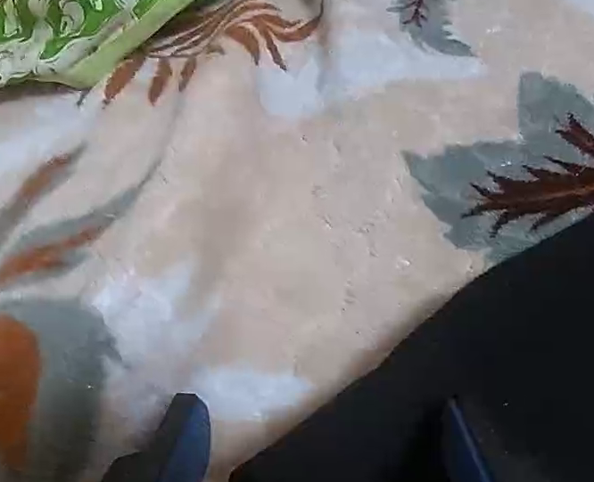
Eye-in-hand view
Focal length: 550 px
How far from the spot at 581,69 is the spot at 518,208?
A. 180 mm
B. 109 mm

B. 109 mm

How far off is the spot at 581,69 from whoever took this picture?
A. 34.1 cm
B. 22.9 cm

B. 22.9 cm

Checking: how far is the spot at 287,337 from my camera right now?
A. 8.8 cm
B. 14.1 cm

B. 14.1 cm

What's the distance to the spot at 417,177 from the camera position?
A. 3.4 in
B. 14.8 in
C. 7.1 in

C. 7.1 in

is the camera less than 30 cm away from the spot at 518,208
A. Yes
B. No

A. Yes

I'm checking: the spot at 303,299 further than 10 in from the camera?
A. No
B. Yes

A. No

